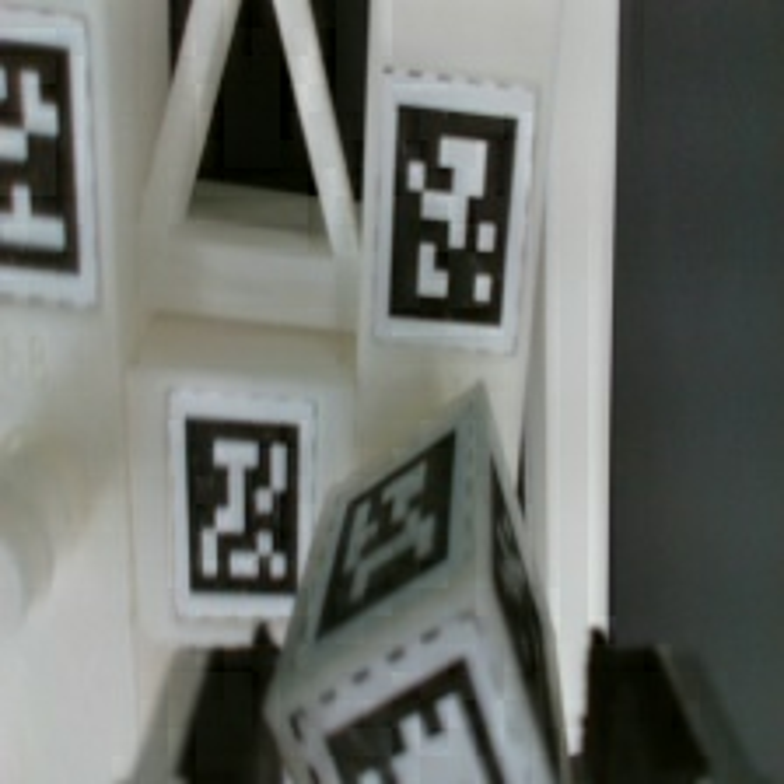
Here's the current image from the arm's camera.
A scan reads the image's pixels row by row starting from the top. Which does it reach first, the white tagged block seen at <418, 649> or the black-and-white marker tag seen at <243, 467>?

the black-and-white marker tag

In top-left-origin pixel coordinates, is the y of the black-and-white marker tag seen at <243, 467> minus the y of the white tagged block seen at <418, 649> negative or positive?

negative

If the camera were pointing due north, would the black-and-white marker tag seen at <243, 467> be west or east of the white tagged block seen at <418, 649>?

west

